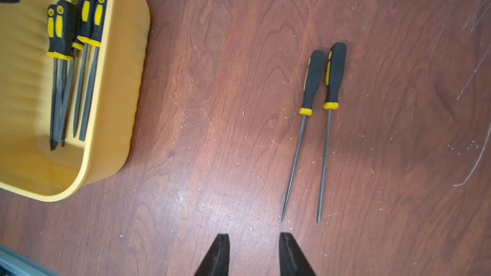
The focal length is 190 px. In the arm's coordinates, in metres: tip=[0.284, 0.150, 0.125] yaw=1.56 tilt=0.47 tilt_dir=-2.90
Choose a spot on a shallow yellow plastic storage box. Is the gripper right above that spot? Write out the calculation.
Shallow yellow plastic storage box: pixel (43, 174)
Where the gripper would land: (269, 187)
Gap right in the image ≈ -0.263 m
Gap up in the image ≈ 0.009 m
Image right, in the arm's axes = (cos(yaw), sin(yaw)) = (cos(1.56), sin(1.56)) = (0.011, 1.000)
Image up, in the arm's axes = (-sin(yaw), cos(yaw)) = (-1.000, 0.011)
Move = gap right · image right + gap up · image up = -0.263 · (0.011, 1.000) + 0.009 · (-1.000, 0.011) = (-0.012, -0.263) m
Goal = tip + move = (0.284, 0.150) + (-0.012, -0.263) = (0.272, -0.113) m
Distance to move = √((-0.012)² + (-0.263)²) = 0.263 m
Lined up (within 0.02 m)? 0.263 ≥ 0.02, so no
